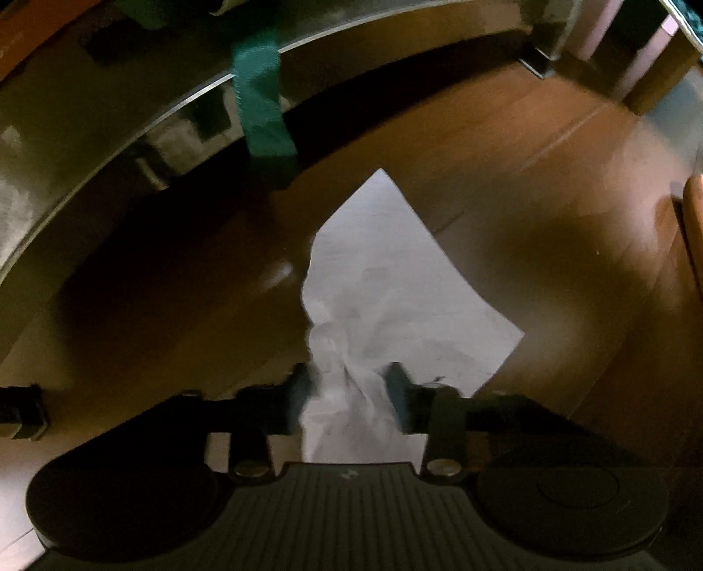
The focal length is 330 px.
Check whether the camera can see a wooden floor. Yep
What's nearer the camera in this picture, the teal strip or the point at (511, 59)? The teal strip
